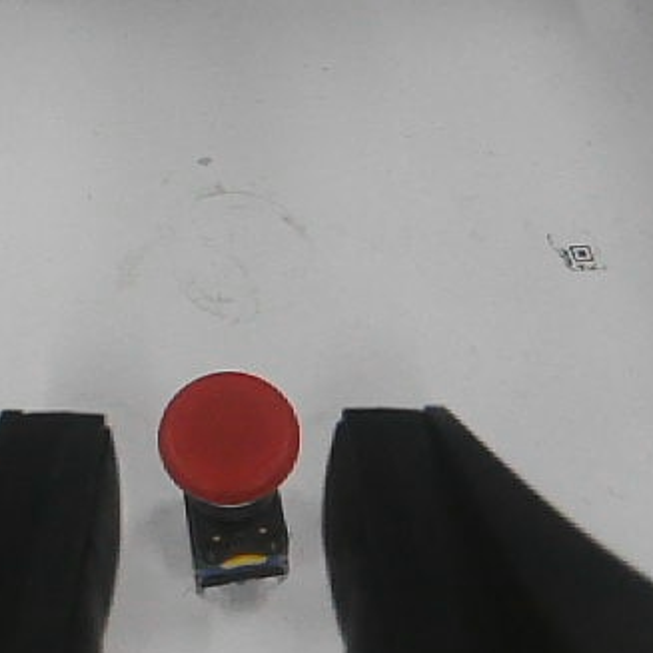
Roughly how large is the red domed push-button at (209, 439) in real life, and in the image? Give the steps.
Physical size ≈ 3.8 cm
Opposite edges: (158, 439), (298, 439)
Size in the image = 298 − 158 = 140 px
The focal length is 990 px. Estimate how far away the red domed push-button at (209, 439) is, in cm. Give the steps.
Depth = focal length × physical size / size in the image = 990 × 3.8 / 140 = 26.9 cm
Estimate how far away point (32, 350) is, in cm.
37.4
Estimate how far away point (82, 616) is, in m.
0.081
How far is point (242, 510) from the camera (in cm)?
28.2
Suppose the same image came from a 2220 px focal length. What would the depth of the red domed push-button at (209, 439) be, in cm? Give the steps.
Depth = focal length × physical size / size in the image = 2220 × 3.8 / 140 = 60.3 cm
